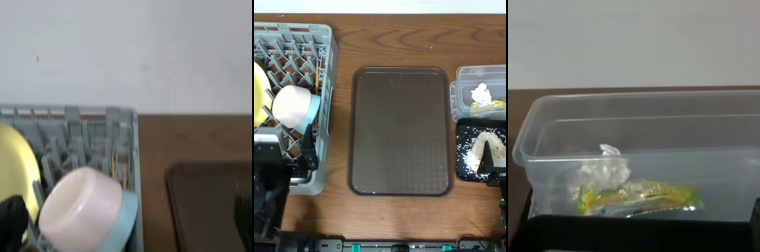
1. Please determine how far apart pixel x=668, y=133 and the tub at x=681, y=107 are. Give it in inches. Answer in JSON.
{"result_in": 1.6}
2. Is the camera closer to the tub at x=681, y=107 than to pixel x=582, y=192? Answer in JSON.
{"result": false}
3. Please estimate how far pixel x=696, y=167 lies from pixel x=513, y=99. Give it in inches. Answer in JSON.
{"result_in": 17.5}
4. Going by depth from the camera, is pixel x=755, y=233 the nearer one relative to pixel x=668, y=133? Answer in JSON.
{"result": true}
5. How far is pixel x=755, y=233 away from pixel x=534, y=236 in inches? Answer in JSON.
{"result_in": 8.4}
